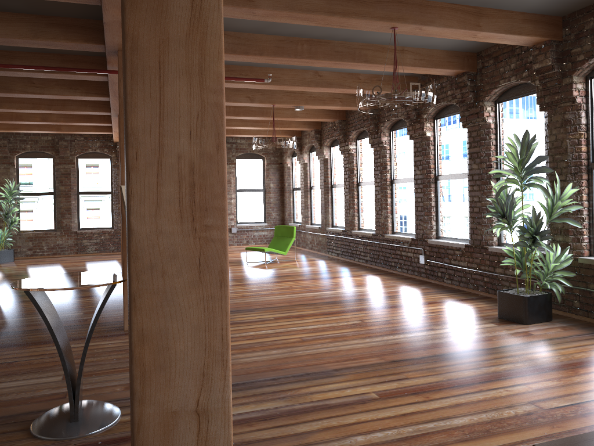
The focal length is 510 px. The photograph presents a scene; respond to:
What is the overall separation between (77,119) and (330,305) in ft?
23.8

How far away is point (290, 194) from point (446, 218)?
302 inches

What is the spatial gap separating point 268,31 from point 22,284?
408cm

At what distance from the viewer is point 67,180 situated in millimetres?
13932

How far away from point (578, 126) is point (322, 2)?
321 centimetres

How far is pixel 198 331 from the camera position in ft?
5.03

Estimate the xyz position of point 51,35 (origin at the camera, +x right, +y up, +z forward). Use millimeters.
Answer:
(-2583, 1721, 5416)

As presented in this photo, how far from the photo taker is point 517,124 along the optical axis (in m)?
6.80

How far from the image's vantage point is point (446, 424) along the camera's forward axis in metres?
3.16

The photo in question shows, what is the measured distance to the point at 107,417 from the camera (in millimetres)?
3265

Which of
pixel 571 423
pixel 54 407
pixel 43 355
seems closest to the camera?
pixel 571 423

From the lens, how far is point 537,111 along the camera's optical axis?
6.47 metres

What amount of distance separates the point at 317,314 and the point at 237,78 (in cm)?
326

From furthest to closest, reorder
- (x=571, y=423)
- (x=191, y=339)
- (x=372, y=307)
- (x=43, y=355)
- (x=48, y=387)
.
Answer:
(x=372, y=307) → (x=43, y=355) → (x=48, y=387) → (x=571, y=423) → (x=191, y=339)

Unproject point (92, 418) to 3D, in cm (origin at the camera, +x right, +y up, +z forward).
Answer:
(-128, -137, 320)

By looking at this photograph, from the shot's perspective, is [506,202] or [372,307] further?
[372,307]

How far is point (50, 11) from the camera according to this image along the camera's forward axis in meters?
5.28

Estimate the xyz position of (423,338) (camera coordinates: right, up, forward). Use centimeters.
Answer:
(125, -137, 506)

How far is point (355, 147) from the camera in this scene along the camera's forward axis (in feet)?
37.0

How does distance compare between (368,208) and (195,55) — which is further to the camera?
(368,208)

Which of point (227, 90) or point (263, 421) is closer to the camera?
point (263, 421)

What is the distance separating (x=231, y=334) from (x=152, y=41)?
4343 mm

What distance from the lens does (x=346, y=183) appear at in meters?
11.5
